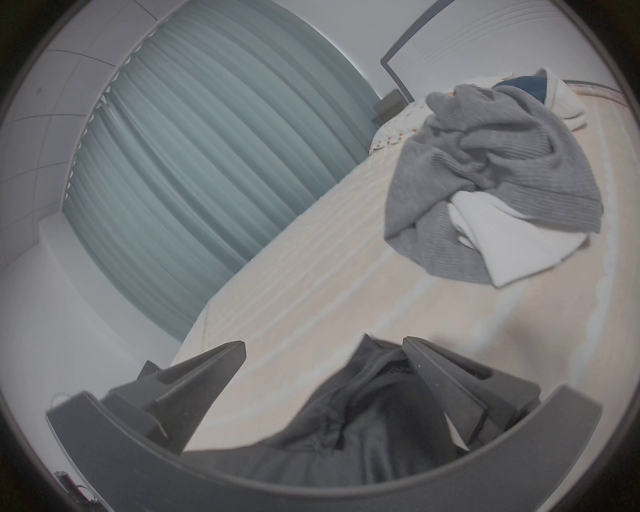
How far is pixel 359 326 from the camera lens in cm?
18.1

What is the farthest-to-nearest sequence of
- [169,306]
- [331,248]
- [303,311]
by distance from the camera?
1. [169,306]
2. [331,248]
3. [303,311]

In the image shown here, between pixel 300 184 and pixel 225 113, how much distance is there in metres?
0.770

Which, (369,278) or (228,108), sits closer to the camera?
(369,278)

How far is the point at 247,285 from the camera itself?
2.168ft

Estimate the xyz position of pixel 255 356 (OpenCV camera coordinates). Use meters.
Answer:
(-0.112, 0.174, 0.265)

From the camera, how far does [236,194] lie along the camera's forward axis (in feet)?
3.821

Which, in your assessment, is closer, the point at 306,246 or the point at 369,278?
the point at 369,278

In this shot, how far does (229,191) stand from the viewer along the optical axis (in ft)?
3.764

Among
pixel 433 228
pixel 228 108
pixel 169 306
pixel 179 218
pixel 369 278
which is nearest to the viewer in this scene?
pixel 433 228

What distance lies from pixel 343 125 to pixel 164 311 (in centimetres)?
256.6

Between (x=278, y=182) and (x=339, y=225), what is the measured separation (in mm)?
929

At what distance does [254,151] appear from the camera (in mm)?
1059

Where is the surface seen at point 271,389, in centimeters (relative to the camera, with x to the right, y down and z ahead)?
(-6.3, 17.4, 18.8)

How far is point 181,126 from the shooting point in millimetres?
864

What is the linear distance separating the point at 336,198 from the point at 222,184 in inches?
37.46

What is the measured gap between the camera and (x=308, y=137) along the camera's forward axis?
108.1 cm

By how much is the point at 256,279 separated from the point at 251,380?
0.430m

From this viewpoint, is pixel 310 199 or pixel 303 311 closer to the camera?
pixel 303 311

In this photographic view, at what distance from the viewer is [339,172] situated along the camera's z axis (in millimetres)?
1208

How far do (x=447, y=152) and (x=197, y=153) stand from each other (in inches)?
58.08

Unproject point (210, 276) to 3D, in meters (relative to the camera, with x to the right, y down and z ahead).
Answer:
(-0.991, 0.187, 1.406)

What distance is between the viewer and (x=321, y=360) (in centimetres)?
17.8
